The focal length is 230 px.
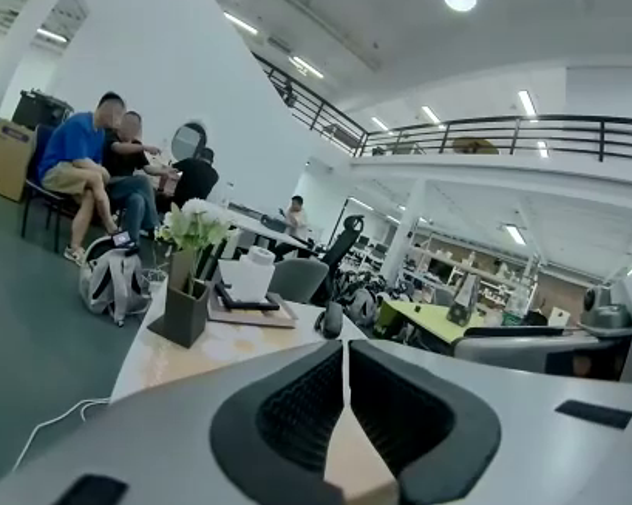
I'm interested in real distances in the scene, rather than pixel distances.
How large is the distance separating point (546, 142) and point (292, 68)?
213.46 inches

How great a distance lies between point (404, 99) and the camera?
4561mm

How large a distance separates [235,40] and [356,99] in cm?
366.4

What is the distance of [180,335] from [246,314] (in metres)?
0.18

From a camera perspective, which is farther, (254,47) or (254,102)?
(254,47)

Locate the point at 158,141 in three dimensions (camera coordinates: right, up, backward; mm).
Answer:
(-1953, 1296, -2403)

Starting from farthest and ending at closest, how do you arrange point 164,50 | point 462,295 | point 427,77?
point 427,77 → point 164,50 → point 462,295

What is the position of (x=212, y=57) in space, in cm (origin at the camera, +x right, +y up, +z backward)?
(-143.1, 248.5, -234.8)

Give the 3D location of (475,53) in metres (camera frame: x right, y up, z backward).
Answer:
(3.025, 3.854, -2.935)

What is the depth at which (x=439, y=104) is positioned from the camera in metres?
4.14

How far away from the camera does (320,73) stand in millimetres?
4907

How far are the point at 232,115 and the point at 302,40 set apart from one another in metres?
3.41

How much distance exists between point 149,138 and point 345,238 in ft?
8.54

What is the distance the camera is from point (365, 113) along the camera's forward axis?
5327 millimetres

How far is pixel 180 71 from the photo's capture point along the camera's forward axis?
2.21 m

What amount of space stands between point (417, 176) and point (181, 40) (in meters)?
4.21

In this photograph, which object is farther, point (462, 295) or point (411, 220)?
point (411, 220)

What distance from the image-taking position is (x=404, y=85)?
173.84 inches

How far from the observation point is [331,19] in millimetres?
3689

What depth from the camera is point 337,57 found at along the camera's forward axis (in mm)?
4454

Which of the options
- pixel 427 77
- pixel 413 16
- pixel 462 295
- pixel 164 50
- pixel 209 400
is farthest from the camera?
pixel 427 77

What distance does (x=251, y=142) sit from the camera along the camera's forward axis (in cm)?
307.1

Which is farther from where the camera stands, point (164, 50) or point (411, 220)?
point (411, 220)
